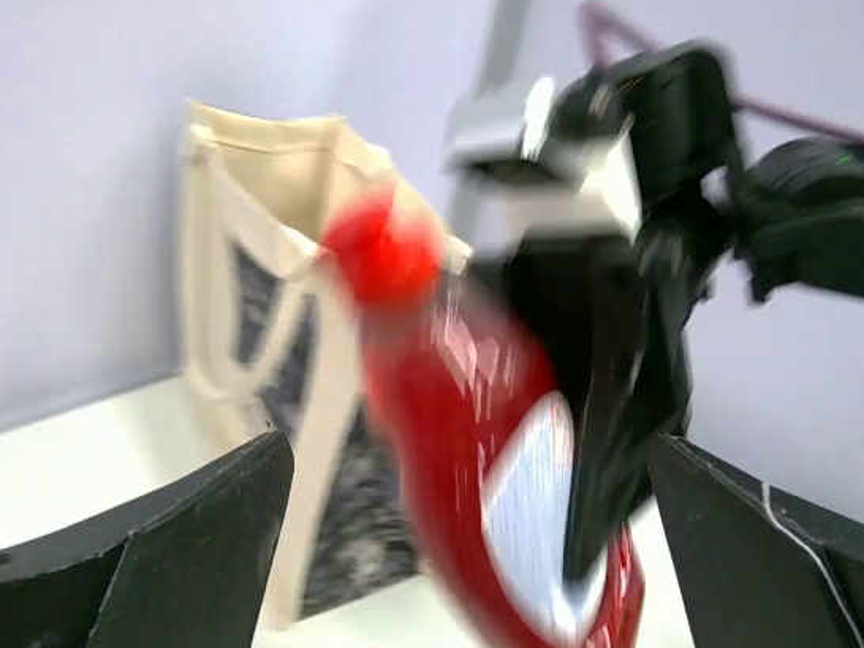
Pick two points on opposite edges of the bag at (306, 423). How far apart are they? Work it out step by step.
Real span ≈ 46.8 cm
Endpoints: (288, 625), (334, 116)
Span in the image = √((334 − 288)² + (625 − 116)²) = 511 px
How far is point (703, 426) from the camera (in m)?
0.872
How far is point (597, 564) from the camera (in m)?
0.247
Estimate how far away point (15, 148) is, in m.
0.495
